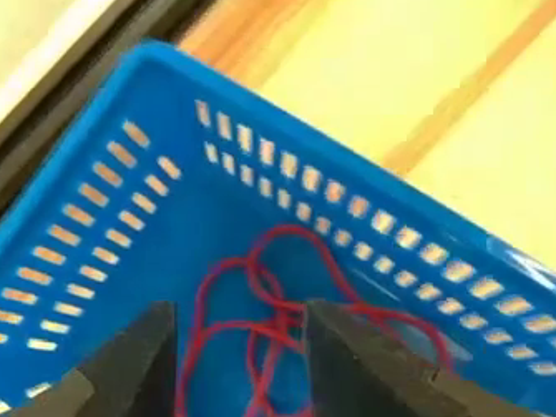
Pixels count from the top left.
**Question:** Where along the depth axis is the point at (410, 241), counting from the camera? I need it in inches.
**Answer:** 5.5 inches

**Question:** Roughly how far is the point at (42, 57) from the point at (234, 238) in the actual scene? I need it in inches.
**Answer:** 3.8 inches

**Question:** Need depth of the point at (60, 409) from the camera. I need it in inches.
**Answer:** 2.3 inches

**Question:** In this image, is the blue basket at (98, 263) over 10 inches away from the camera?
**Answer:** No

**Question:** i need the depth for the point at (493, 145)
I need it in inches.
**Answer:** 7.3 inches

**Question:** Length of the straight line joining the blue basket at (98, 263) and the point at (493, 145)? I need it in inches.
**Answer:** 5.2 inches

**Question:** Looking at this photo, what's the depth of the point at (42, 57)? I need it in inches.
**Answer:** 7.3 inches

